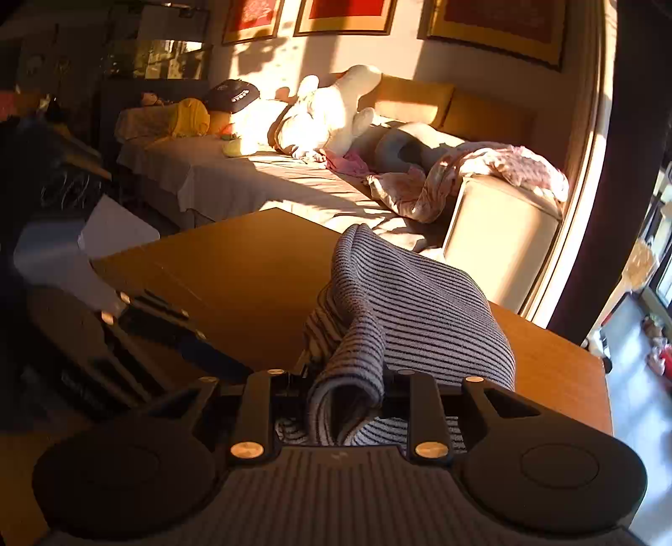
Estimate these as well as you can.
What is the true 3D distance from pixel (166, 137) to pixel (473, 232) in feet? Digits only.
6
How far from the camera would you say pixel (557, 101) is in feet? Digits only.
3
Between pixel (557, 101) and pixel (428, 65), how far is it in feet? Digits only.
2
